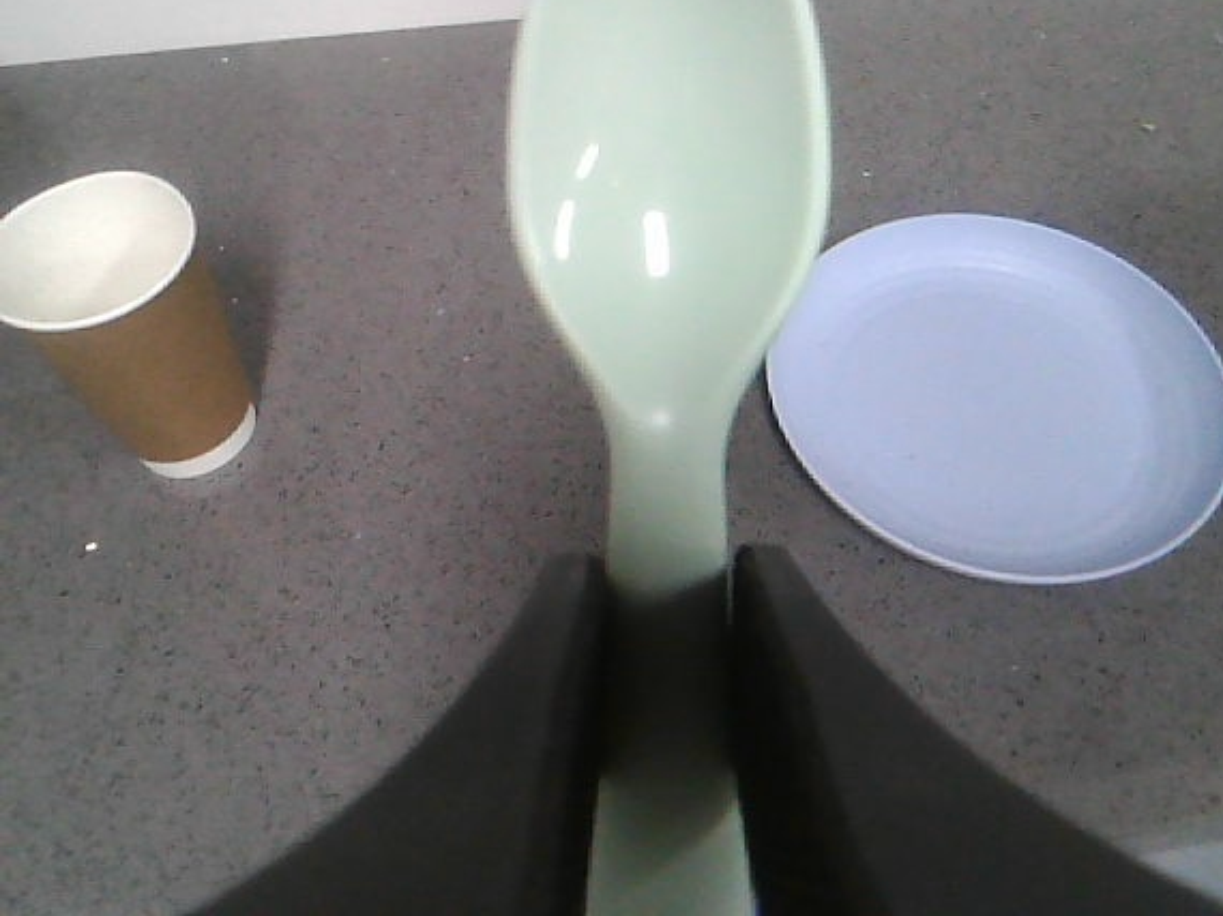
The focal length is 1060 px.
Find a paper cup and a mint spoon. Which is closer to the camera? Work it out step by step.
Paper cup: at (108, 284), depth: about 48.5 cm
Mint spoon: at (670, 123), depth: about 15.7 cm
Depths: 15.7 < 48.5
Closer: mint spoon
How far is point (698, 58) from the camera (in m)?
0.15
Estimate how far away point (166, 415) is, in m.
0.47
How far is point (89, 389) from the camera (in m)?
0.45
